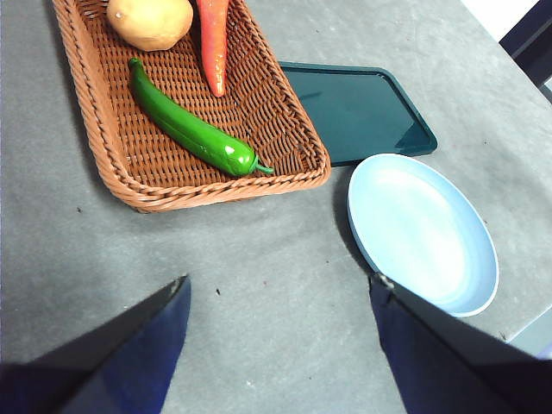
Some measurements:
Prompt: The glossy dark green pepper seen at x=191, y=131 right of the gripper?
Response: no

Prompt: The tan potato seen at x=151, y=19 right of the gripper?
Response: no

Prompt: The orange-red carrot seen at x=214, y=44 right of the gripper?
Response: no

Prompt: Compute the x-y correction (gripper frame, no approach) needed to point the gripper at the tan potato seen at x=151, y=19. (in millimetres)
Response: The gripper should go 121 mm to the left and 106 mm up.

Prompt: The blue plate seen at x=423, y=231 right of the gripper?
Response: yes

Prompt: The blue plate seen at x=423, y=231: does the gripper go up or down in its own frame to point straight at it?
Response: Go down.

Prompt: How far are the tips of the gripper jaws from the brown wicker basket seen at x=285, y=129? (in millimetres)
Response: It measures 279 mm.

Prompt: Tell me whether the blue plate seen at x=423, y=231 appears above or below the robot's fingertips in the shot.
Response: In the shot, the blue plate seen at x=423, y=231 is above the robot's fingertips.

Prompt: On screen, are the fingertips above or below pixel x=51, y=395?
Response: In the photo, the fingertips are above pixel x=51, y=395.

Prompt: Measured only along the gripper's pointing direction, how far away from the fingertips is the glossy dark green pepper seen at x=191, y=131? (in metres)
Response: I'd say 0.234 m.

